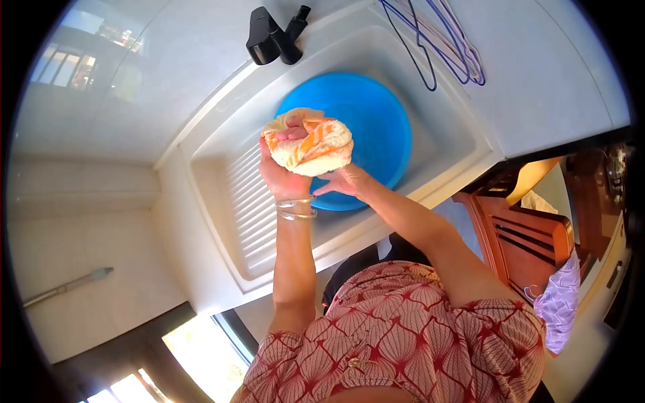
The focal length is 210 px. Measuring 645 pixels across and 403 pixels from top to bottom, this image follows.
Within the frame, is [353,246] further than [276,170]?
Yes

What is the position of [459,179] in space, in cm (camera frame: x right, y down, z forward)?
(29.8, -4.7, 38.0)

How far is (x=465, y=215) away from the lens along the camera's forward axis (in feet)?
3.219

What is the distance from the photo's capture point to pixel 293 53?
16.19 inches

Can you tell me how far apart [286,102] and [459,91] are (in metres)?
0.475

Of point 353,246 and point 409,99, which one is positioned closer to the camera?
point 353,246

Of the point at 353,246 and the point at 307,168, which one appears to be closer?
the point at 307,168

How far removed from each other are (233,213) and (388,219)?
0.432 meters

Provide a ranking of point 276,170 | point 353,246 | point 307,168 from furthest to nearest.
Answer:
point 353,246, point 276,170, point 307,168

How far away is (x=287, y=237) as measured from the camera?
1.000ft

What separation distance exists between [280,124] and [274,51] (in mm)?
120

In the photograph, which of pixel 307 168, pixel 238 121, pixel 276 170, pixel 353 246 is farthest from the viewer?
pixel 238 121

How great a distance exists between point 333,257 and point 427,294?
242 millimetres

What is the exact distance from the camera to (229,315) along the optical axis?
0.677 m

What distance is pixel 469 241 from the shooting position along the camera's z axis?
103.7cm

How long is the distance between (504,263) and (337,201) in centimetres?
88.5

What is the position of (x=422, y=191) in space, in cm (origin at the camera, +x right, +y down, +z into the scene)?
(20.5, -2.0, 39.6)

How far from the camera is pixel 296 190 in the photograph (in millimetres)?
288

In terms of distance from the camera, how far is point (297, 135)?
262mm

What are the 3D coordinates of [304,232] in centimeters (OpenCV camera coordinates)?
(-2.9, 4.8, 31.1)

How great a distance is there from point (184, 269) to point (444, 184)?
0.760 m

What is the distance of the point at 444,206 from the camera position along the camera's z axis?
1.039m

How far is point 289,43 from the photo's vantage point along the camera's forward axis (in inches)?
15.04
